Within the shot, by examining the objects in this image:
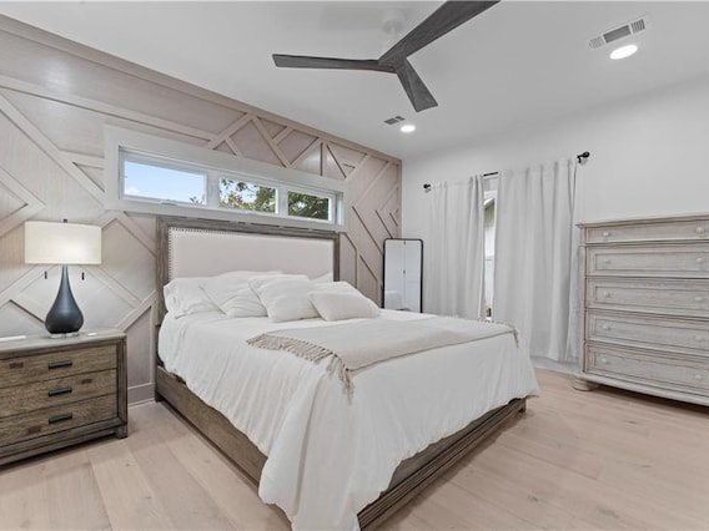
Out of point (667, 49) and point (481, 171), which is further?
point (481, 171)

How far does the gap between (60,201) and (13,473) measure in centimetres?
169

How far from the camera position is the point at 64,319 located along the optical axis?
2.18 m

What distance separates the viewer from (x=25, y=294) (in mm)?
2311

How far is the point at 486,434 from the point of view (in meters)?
2.24

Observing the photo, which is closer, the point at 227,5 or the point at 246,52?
the point at 227,5

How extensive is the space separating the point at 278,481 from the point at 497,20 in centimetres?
286

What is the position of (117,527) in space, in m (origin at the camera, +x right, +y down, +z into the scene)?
(-0.99, 1.10, 1.47)

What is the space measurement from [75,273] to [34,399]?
35.8 inches

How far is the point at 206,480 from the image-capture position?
1814 mm

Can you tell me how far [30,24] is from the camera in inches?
91.9

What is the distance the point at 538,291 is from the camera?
3.89 m

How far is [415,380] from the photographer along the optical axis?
1673 mm

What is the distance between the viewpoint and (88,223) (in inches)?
101

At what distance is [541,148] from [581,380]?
7.97ft

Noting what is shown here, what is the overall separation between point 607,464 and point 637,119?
10.0 feet

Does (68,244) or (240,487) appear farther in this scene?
(68,244)

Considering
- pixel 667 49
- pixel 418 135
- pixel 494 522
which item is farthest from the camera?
pixel 418 135

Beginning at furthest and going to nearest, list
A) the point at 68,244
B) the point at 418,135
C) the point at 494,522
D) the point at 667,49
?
1. the point at 418,135
2. the point at 667,49
3. the point at 68,244
4. the point at 494,522

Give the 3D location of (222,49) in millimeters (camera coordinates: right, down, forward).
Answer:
(-974, -1601, 2599)

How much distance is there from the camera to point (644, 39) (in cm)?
252

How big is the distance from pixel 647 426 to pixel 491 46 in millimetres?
2920

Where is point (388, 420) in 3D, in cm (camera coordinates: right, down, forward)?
(15, 66, 151)
